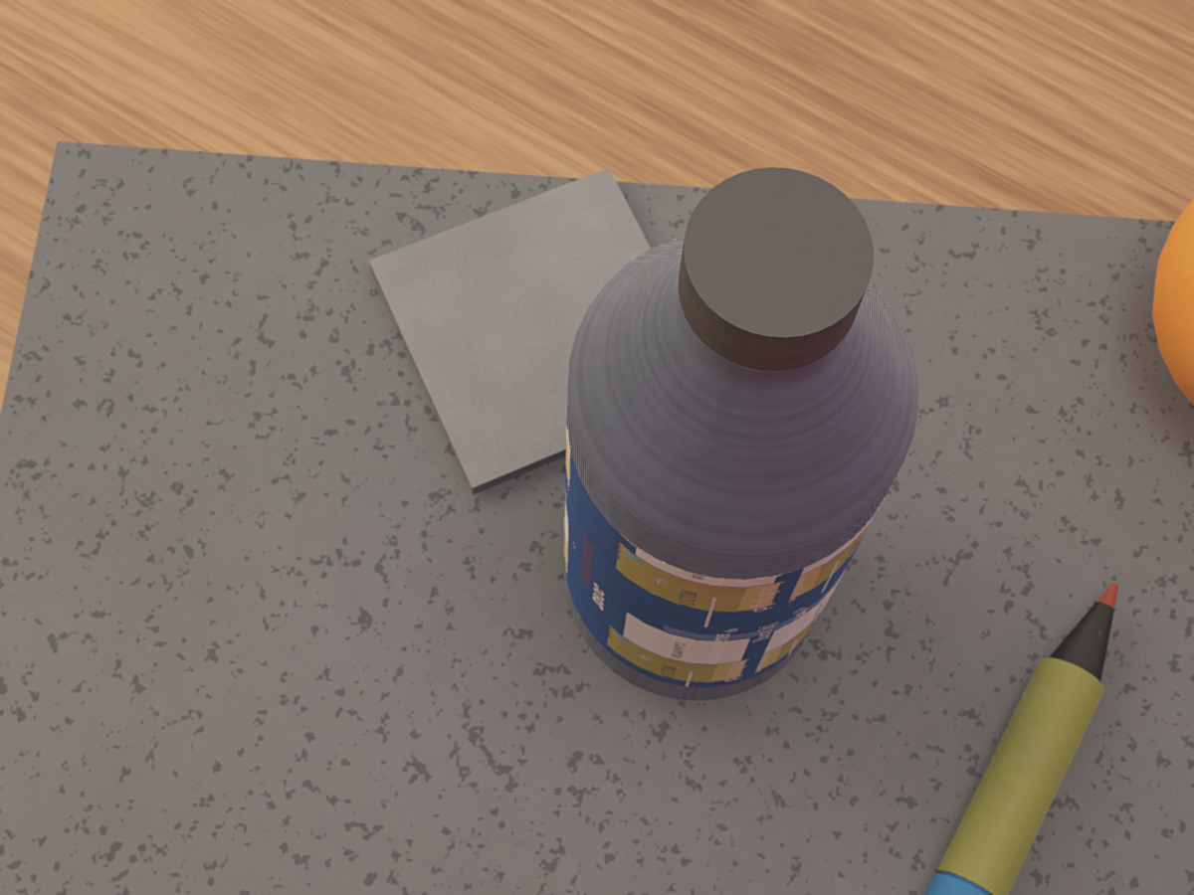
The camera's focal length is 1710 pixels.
Query: Tell which is farther away: the bottle at [730, 436] or the tile at [507, 318]. Answer in a sentence.
Result: Of the bottle at [730, 436] and the tile at [507, 318], the one with the larger depth is the tile.
Query: Give me the depth of the surface at [1007, 640]. Roughly is fine. Answer in a sentence.
Result: The depth of the surface at [1007, 640] is 0.43 m.
Query: Can you tell if the surface at [544, 524] is closer to the camera than the surface at [671, 622]?
Result: No
Query: Tell me the distance from the viewpoint to the surface at [112, 132]. Roughly is fine. Answer in a sentence.
Result: The range from the camera to the surface at [112, 132] is 0.48 m.
Query: Which is further off, the surface at [840, 375] or the surface at [653, 642]? Answer in a sentence.
Result: Comparing how far the surface at [840, 375] and the surface at [653, 642] are from the camera, the farther is the surface at [653, 642].
